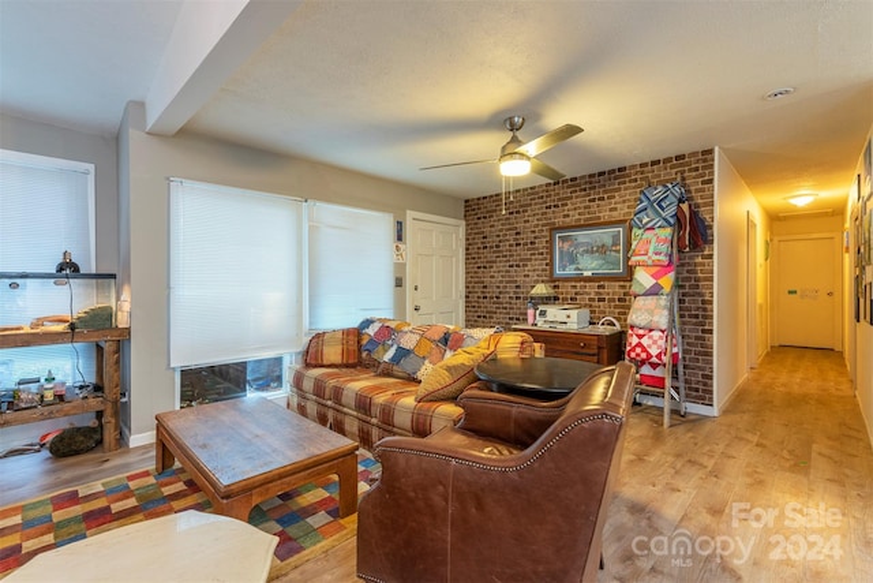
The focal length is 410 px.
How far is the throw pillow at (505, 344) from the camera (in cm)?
270.9
